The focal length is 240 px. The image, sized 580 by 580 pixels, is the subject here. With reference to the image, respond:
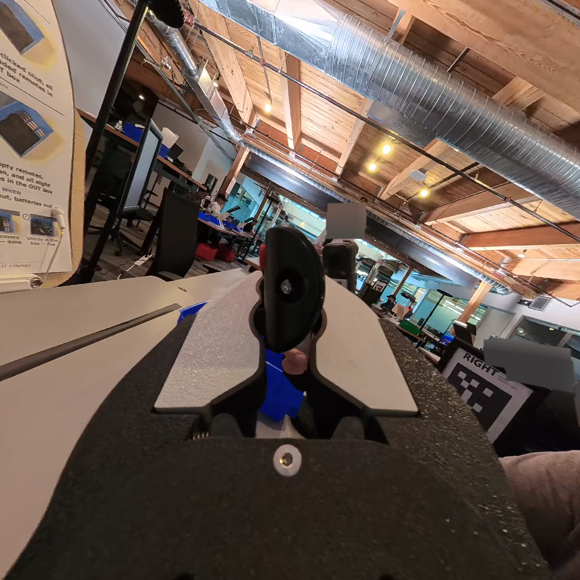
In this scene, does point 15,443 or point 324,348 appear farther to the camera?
point 15,443

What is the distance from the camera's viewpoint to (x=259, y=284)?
113 millimetres

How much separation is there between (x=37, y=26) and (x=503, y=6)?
2594 millimetres

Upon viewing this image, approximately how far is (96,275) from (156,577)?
268.6cm

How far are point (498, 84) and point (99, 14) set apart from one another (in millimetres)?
5604

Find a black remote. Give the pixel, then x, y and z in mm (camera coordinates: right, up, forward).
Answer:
(290, 260), at (0, 10, 84)

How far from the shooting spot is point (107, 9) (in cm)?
366.5

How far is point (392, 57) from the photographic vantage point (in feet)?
6.392

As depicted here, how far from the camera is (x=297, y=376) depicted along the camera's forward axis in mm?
289

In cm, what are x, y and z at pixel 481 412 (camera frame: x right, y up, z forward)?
(56.3, -35.9, 71.4)

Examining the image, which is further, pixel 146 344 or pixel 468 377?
pixel 468 377

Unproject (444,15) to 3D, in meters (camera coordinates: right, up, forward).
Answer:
(1.054, 1.878, 1.663)

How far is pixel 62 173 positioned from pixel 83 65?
18.761 feet

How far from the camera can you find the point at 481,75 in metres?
2.516

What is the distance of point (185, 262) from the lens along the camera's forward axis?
1594mm

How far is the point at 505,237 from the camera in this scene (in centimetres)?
493.2

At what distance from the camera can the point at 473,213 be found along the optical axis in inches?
166.83

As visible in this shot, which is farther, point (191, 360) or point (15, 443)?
point (15, 443)
